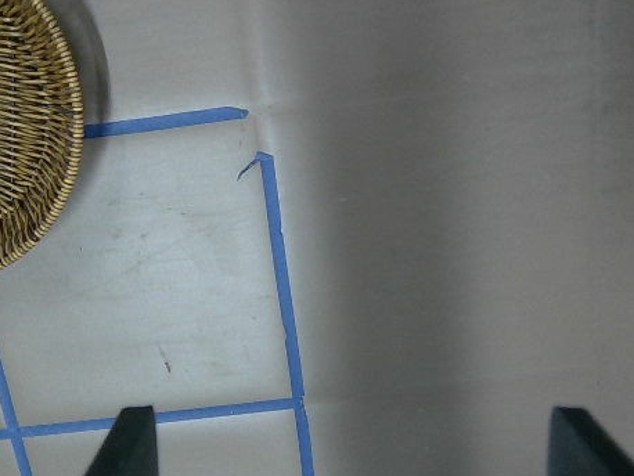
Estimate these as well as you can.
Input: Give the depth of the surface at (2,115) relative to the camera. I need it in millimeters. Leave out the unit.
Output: 444
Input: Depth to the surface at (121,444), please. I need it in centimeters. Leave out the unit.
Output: 12.8
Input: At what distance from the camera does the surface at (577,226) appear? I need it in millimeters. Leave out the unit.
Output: 486
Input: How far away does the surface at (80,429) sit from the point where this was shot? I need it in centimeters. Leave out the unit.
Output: 52.6
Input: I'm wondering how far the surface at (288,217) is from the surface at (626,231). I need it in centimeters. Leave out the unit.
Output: 25.2
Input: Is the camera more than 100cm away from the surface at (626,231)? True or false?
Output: false
